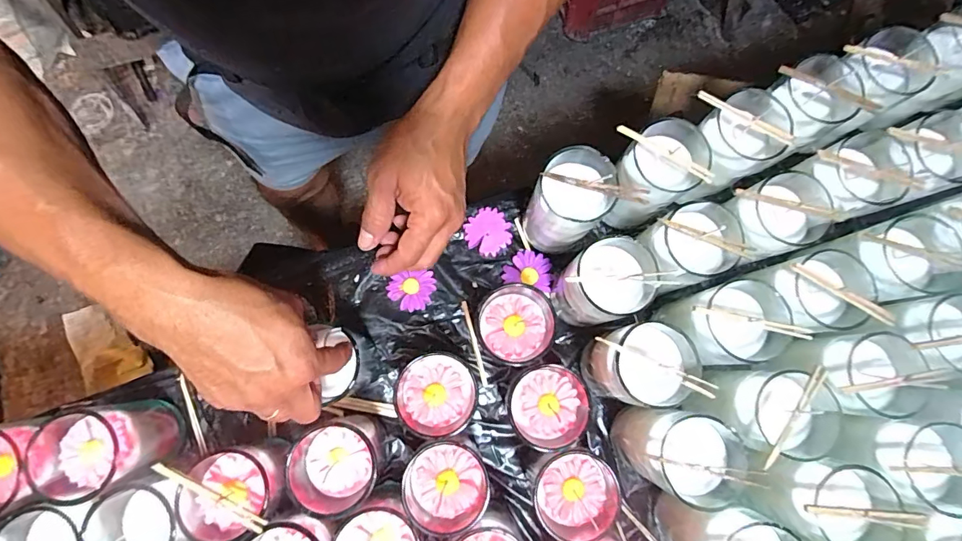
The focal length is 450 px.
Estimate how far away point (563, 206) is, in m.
0.403
